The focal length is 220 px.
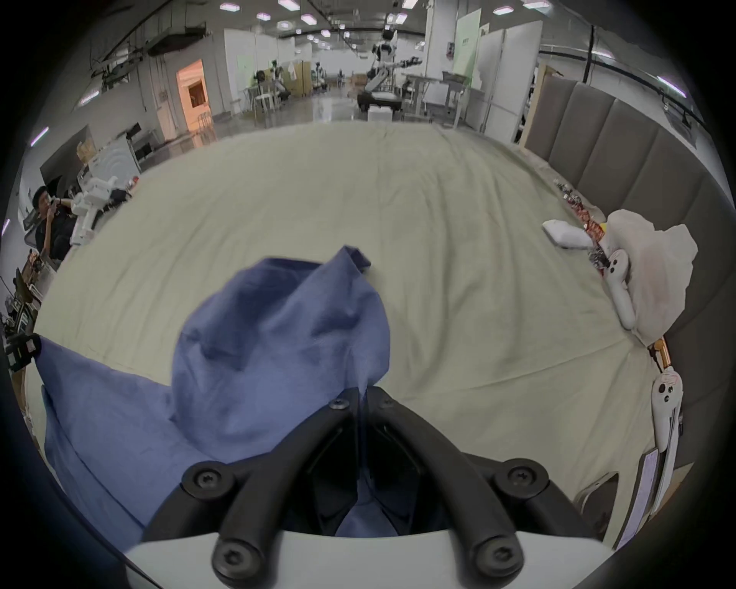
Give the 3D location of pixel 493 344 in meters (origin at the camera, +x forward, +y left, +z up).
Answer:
(0.154, -0.100, -0.040)

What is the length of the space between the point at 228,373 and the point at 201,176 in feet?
1.515

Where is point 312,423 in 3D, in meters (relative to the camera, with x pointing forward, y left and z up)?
(0.070, 0.020, -0.047)

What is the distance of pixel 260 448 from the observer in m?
0.105

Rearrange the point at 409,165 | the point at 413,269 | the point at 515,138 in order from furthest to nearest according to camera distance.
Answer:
the point at 515,138, the point at 409,165, the point at 413,269

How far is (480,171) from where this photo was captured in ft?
1.085

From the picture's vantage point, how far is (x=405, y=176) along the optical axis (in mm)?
297

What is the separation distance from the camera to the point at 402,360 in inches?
5.82

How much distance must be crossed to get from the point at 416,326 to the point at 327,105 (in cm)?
495.0

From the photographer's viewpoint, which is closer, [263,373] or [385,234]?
[263,373]

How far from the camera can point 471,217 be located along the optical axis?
0.794ft

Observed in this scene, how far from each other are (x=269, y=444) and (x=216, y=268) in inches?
6.91

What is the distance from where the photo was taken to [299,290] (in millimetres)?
161

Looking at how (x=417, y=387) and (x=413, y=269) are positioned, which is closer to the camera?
(x=417, y=387)

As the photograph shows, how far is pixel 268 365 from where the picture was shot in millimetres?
138

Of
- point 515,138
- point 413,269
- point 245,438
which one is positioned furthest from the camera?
point 515,138

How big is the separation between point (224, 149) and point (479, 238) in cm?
68.0

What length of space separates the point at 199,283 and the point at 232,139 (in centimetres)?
67.4

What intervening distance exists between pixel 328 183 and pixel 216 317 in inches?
9.10

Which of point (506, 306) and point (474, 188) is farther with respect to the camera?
point (474, 188)

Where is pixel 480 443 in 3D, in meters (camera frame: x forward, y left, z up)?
(0.114, -0.077, -0.102)

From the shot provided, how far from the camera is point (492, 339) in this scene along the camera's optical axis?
0.156 meters

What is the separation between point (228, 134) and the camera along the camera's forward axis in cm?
259.0
